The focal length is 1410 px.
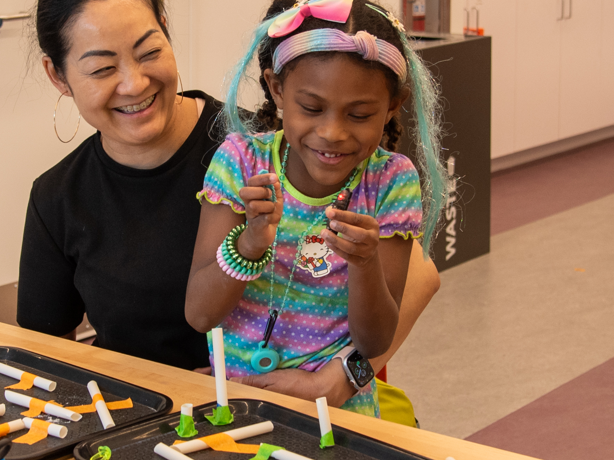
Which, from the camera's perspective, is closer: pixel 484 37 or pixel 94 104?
pixel 94 104

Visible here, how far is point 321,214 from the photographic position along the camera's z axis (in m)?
2.04

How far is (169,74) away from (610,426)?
209 cm

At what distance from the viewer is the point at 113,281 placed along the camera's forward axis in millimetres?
2243

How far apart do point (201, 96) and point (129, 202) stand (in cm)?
25

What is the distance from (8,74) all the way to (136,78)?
2329 millimetres

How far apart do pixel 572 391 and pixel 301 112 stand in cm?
244

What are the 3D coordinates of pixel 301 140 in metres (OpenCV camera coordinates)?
(-0.01, -0.12, 1.92)

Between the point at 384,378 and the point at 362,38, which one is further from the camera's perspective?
the point at 384,378

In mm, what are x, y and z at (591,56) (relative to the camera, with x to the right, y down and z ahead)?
(1541, -935, 7673)

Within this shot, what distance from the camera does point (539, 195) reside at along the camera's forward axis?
269 inches

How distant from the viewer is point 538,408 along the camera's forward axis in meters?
3.98

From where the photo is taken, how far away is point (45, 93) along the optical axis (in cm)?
450

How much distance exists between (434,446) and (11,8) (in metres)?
3.01

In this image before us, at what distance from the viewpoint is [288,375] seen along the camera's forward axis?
2.07 meters

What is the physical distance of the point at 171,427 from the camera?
1.71 metres

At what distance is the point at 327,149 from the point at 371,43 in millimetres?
152

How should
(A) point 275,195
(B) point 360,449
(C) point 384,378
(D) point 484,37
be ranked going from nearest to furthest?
1. (B) point 360,449
2. (A) point 275,195
3. (C) point 384,378
4. (D) point 484,37

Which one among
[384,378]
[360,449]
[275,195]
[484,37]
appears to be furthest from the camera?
[484,37]

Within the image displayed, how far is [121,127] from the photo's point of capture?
219cm

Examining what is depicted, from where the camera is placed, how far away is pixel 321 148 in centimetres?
190

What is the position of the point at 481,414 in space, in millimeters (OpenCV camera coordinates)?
(491, 520, 3926)

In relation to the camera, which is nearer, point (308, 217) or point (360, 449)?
point (360, 449)
